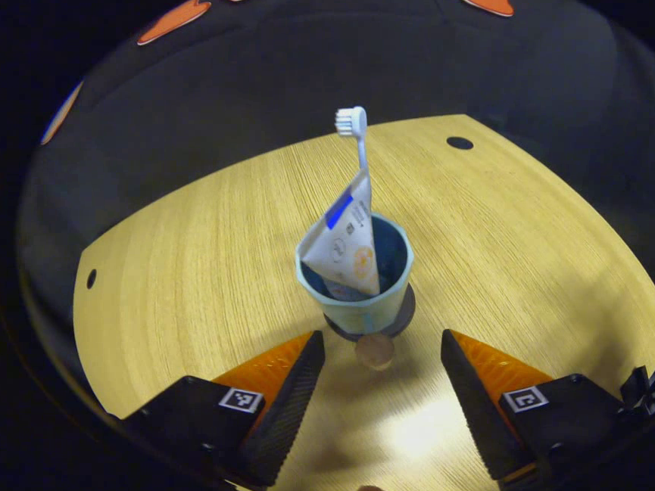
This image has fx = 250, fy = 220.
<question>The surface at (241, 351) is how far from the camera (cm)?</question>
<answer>Around 22 cm</answer>
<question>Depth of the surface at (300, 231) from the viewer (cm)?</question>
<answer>Around 29 cm</answer>
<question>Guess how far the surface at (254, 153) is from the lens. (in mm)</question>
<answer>Around 421 mm</answer>
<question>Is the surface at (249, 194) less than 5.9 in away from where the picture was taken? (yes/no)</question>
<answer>No</answer>
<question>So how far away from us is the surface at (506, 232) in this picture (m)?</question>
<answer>Around 0.24 m</answer>
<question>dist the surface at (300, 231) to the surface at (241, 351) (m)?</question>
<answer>Around 0.17 m</answer>
